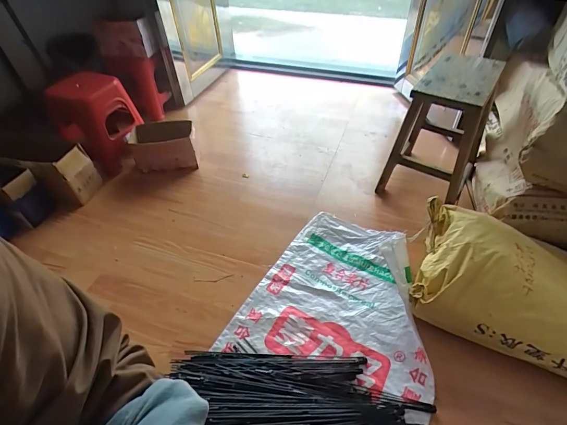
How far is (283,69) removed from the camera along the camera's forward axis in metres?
2.486

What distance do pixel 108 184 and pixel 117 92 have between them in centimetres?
44.4

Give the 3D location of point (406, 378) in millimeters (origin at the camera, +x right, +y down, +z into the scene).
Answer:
(360, 485, 985)

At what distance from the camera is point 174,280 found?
126.8 centimetres

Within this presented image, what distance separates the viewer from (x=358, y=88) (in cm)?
227.0

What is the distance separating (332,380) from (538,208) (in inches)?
35.51

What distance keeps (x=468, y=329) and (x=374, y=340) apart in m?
0.272

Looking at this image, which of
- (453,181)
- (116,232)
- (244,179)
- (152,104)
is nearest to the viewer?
(453,181)

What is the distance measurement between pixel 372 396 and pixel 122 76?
6.427 feet

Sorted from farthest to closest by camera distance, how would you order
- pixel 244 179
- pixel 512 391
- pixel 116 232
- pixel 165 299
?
1. pixel 244 179
2. pixel 116 232
3. pixel 165 299
4. pixel 512 391

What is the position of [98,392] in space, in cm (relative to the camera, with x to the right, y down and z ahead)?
(-12.9, 12.5, 23.5)

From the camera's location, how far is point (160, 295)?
4.040 ft

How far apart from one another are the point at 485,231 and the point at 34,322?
1.150m

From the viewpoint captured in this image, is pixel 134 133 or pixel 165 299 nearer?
pixel 165 299

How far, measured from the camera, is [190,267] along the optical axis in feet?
4.290

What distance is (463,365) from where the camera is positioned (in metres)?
1.032

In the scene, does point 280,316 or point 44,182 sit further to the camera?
point 44,182

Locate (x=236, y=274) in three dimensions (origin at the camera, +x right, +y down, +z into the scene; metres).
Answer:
(-0.179, 0.236, 1.276)

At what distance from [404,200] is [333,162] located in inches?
16.41

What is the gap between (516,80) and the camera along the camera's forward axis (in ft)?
4.542

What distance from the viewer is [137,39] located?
176.7 centimetres

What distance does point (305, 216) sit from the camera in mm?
1452

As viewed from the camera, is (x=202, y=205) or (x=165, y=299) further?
(x=202, y=205)
